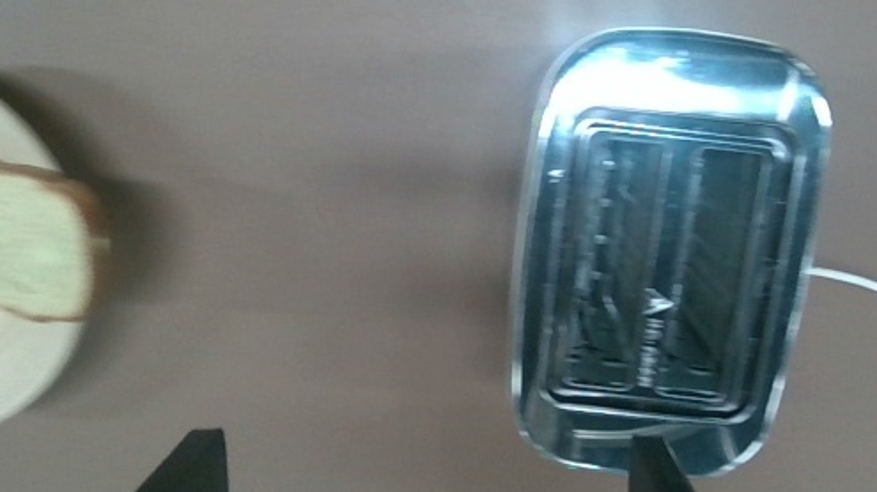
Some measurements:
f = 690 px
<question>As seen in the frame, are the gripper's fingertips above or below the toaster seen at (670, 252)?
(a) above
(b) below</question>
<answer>(b) below</answer>
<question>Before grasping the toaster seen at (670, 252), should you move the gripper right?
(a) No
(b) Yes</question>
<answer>(b) Yes</answer>
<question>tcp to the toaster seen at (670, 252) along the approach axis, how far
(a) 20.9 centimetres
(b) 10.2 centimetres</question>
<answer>(a) 20.9 centimetres</answer>
